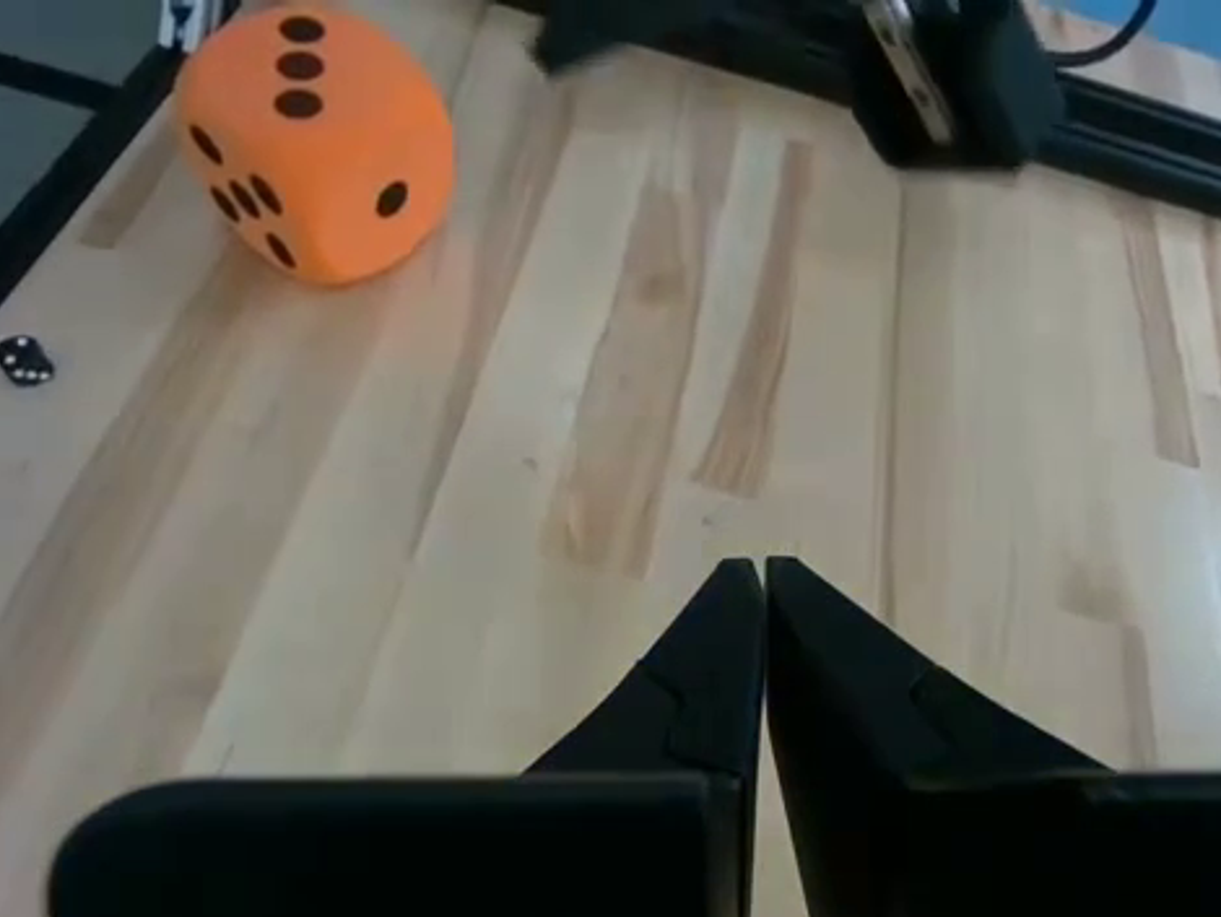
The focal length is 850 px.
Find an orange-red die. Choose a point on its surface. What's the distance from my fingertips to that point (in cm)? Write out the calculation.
Where the fingertips would meet: at (779, 611), depth ≈ 10.9 cm
Orange-red die: at (318, 133), depth ≈ 31.1 cm
Ahead = object depth - fingertip depth = 31.1 - 10.9 = 20.2 cm
Right of the fingertips ≈ -15.0 cm
Down from the fingertips ≈ -14.1 cm
Distance = sqrt(ahead^2 + right^2 + down^2) = sqrt(20.2^2 + (-15.0)^2 + (-14.1)^2) = 28.8 cm
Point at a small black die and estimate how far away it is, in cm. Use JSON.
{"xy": [29, 367], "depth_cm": 31.7}
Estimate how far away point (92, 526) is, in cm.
29.9
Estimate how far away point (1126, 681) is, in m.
0.357
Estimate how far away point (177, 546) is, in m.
0.302
